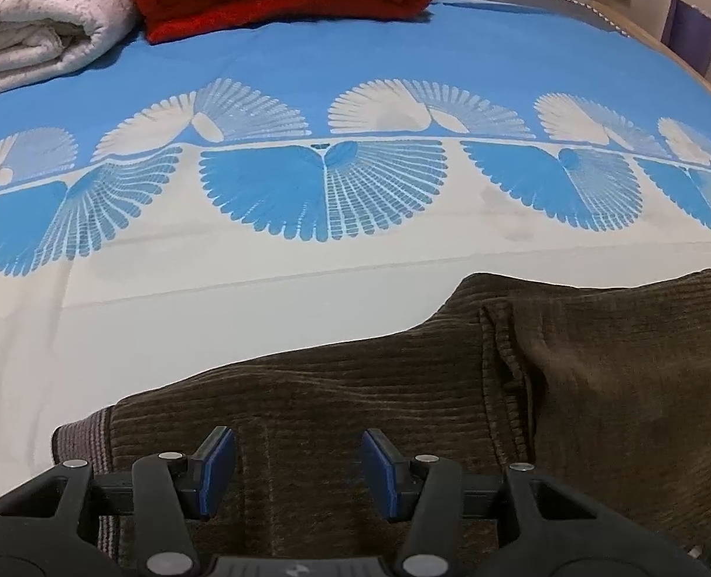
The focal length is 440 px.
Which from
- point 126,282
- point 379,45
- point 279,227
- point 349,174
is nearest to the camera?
point 126,282

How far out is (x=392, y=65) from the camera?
2.067 ft

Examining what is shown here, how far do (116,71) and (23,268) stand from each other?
457mm

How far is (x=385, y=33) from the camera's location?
719 millimetres

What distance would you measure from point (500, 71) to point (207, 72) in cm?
47.8

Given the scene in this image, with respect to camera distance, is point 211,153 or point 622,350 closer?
point 622,350

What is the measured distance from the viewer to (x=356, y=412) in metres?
0.264

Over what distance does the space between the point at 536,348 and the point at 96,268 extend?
0.376 m

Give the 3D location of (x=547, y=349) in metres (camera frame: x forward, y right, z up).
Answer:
(0.294, 0.140, -0.041)

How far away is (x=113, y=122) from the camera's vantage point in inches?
19.87

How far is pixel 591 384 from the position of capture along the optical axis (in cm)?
28.4

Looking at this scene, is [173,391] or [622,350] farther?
[622,350]

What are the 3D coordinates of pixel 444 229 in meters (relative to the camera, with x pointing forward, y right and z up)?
(0.411, 0.086, 0.057)

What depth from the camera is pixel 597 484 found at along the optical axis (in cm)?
25.4

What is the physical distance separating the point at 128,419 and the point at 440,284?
0.264 meters

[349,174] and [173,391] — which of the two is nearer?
[173,391]

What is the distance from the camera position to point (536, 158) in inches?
19.83

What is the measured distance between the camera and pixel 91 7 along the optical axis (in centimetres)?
53.8

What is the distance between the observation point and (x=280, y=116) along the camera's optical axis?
1.680 feet

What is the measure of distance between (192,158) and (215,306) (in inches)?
8.30

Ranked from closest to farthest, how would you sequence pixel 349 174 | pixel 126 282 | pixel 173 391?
1. pixel 173 391
2. pixel 126 282
3. pixel 349 174

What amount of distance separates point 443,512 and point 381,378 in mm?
208

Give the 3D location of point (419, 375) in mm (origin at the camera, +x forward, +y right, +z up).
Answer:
(288, 44, -58)
